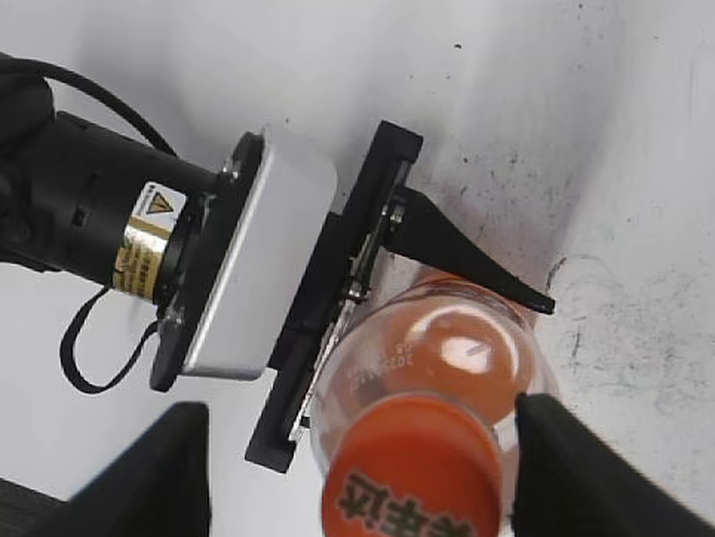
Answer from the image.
lens-to-cap at (414,497) distance:
11 cm.
